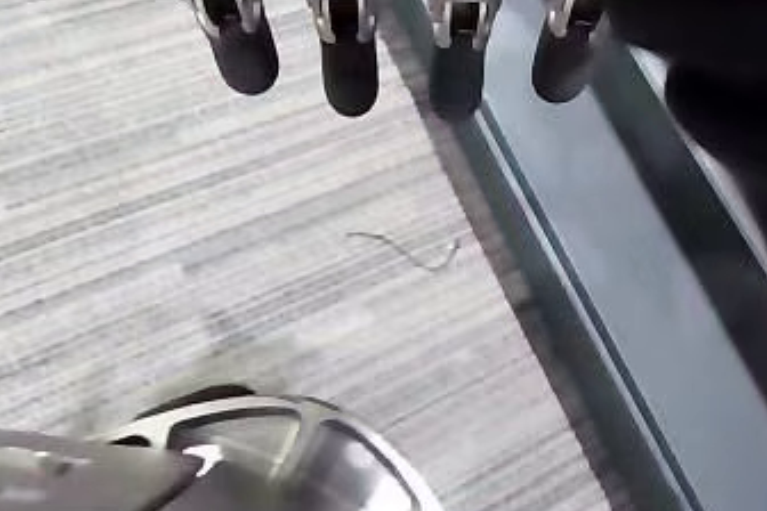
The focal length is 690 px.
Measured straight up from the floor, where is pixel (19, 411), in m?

roughly 0.000 m

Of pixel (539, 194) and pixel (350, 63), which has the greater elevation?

pixel (350, 63)

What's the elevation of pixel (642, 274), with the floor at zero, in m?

roughly 0.141 m

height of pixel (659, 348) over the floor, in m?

roughly 0.141 m

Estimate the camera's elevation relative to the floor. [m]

roughly 0.608 m

